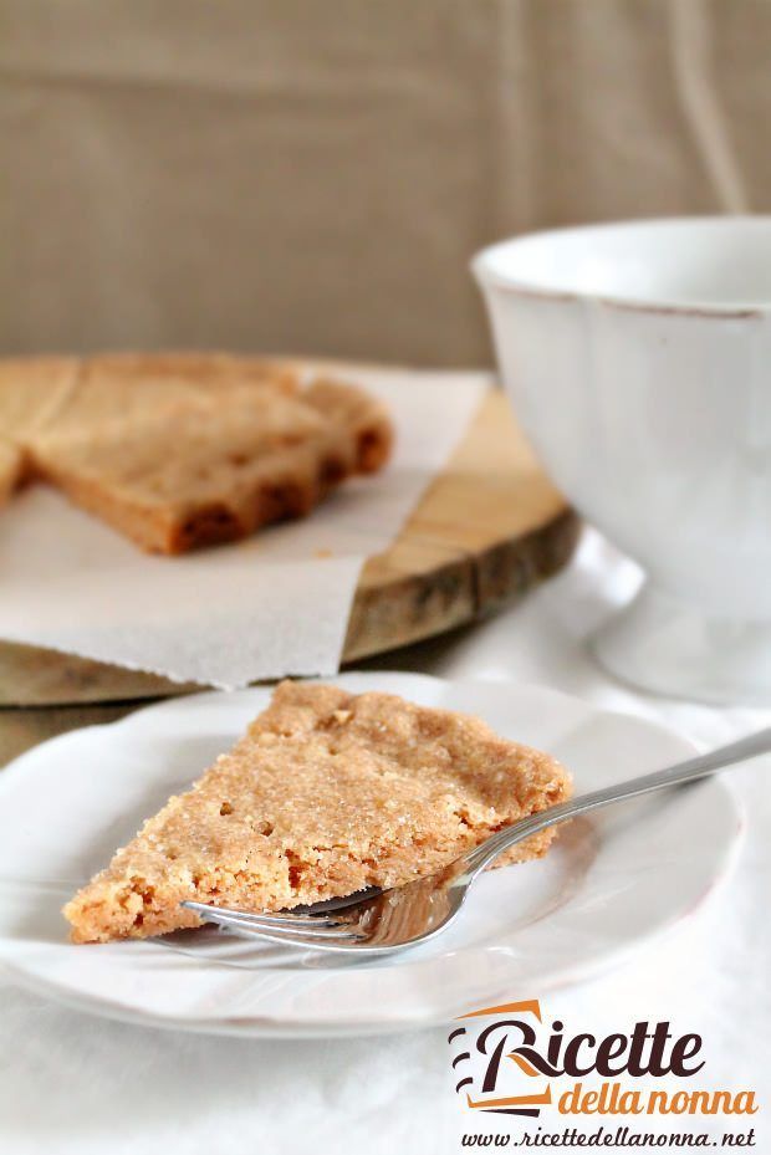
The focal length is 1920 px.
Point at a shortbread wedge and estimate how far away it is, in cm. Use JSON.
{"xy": [321, 812], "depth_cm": 40.6}
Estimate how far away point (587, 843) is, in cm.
41.8
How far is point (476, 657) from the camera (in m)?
0.544
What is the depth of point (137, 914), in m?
0.380
